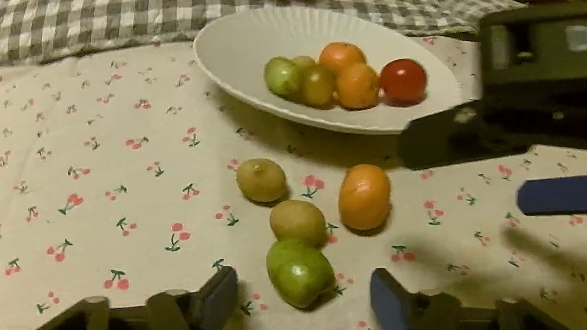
<question>From the viewpoint of the camera, is the white ribbed plate seen at (235, 47) to the right or left of the cherry-print cloth seen at (58, 183)?</question>
<answer>right</answer>
<question>If the robot picked up the white ribbed plate seen at (235, 47) and carried it over to the cherry-print cloth seen at (58, 183), would it move up or down in the image?</question>
<answer>down</answer>
<question>Given a 1 cm finger opening, is the green fruit seen at (299, 272) narrow enough? Reply YES or NO.</question>
<answer>NO</answer>
<question>What should the robot do to move the white ribbed plate seen at (235, 47) to where the green fruit seen at (299, 272) is? Give the distances along the camera's left/right, up/down and forward/back. (Unit: centimetres) Use signs: + is right and down and forward.</question>
<answer>+5.4, +14.8, -12.9</answer>
